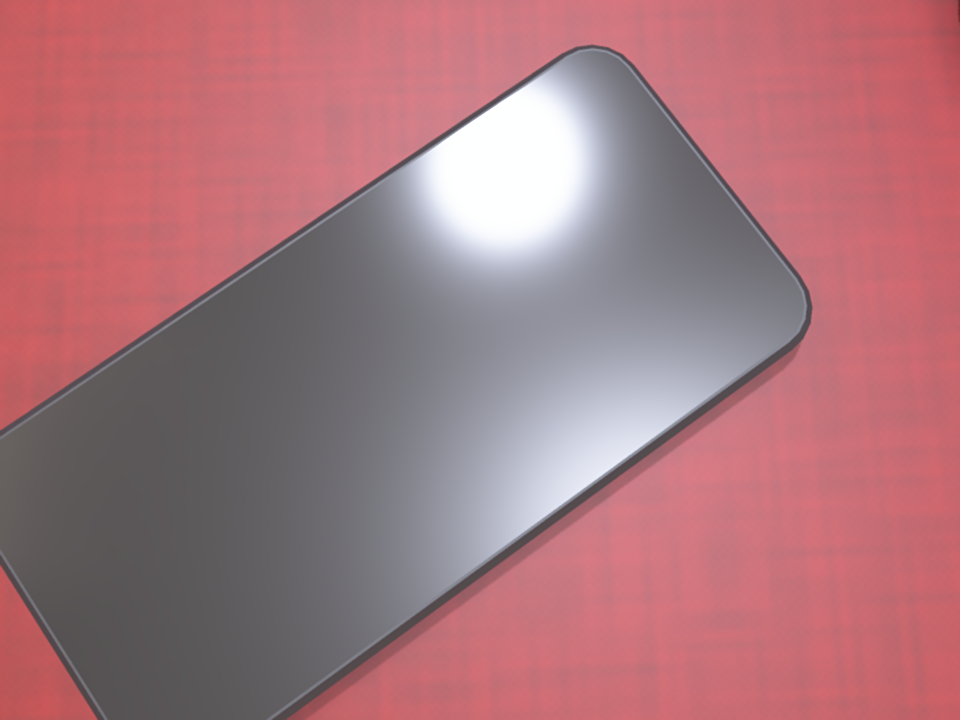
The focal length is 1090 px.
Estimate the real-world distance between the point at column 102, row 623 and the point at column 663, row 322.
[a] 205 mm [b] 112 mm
b
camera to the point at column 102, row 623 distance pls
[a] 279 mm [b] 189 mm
b
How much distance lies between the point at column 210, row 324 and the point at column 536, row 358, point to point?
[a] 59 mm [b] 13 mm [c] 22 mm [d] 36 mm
a
